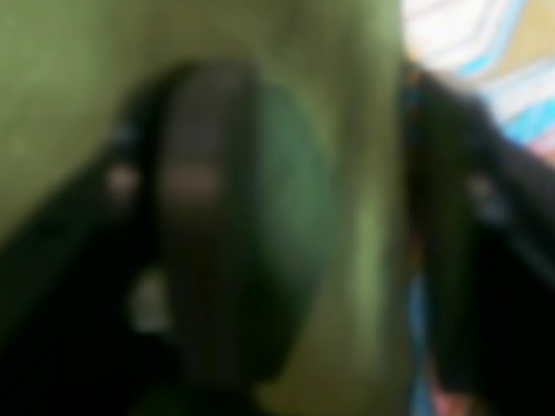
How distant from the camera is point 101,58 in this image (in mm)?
108

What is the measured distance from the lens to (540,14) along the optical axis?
0.364 feet

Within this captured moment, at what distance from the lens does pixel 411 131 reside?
10.0 cm

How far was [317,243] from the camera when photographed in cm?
10.3

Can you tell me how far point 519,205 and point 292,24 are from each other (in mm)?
41

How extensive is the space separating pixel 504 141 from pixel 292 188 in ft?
0.096

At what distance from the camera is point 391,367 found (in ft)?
0.335

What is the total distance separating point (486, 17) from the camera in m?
0.112

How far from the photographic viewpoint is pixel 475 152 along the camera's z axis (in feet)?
0.293

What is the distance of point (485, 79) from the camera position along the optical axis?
112 mm

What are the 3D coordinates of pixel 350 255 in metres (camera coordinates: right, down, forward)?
(0.010, 0.006, 0.102)

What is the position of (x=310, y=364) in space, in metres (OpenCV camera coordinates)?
(0.005, 0.021, 0.104)

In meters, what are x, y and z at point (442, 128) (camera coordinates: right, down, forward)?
(0.021, -0.010, 0.094)

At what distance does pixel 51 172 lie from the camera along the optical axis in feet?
0.359
